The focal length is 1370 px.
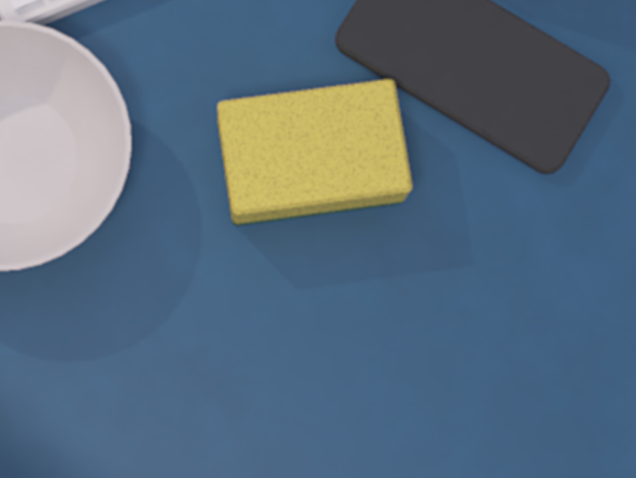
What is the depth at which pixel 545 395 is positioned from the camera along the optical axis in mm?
768

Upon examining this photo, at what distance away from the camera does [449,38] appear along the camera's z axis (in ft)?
2.607

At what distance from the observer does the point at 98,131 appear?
2.496ft

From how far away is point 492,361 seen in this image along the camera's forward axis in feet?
2.522

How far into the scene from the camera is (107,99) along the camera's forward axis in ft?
2.462

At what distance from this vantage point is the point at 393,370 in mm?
763
